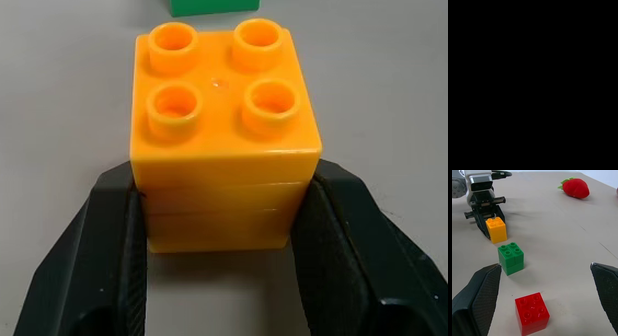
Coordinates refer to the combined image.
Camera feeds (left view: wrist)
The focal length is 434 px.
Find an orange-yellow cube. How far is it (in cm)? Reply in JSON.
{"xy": [224, 131], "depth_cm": 7.6}
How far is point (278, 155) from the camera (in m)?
0.073
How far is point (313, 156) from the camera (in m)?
0.073
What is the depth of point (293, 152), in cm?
7.3
